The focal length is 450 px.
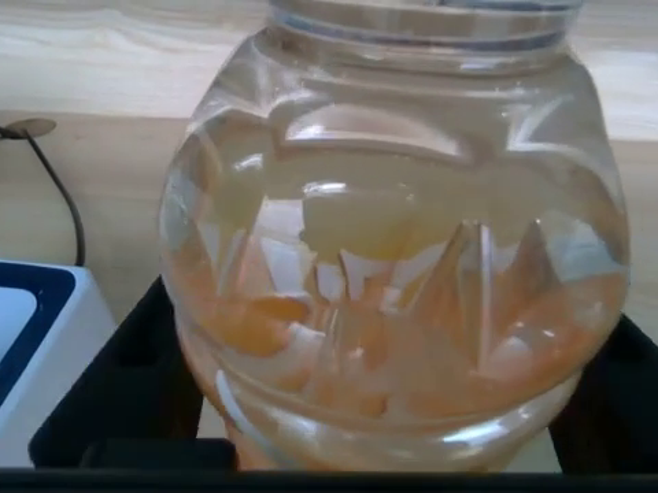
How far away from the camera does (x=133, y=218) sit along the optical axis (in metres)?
0.353

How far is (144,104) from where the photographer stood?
483mm

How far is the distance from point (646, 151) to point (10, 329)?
1.826ft

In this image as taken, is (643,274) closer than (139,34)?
Yes

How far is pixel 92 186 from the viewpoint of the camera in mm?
384

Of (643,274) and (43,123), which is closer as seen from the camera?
(643,274)

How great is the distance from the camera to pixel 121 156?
0.423m

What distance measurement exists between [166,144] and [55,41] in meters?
0.152

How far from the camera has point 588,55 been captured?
418mm

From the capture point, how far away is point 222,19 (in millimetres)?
425

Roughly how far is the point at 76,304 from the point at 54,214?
204 millimetres

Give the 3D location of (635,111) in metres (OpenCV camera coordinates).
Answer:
(0.316, -0.139, 0.456)

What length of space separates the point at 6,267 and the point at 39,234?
14.9 centimetres

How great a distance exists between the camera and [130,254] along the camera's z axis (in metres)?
0.320

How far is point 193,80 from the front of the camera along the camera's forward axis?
0.464 m

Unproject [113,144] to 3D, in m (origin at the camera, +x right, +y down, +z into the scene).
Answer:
(-0.212, -0.101, 0.440)

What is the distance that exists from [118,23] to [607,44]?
18.31 inches

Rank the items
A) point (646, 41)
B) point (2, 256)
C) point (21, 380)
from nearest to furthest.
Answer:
point (21, 380) → point (2, 256) → point (646, 41)

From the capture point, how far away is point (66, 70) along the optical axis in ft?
1.519

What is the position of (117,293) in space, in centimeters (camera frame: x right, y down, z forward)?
(-13.7, 3.0, 29.0)

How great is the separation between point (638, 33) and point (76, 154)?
535 millimetres

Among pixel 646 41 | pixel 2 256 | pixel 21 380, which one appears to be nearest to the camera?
pixel 21 380
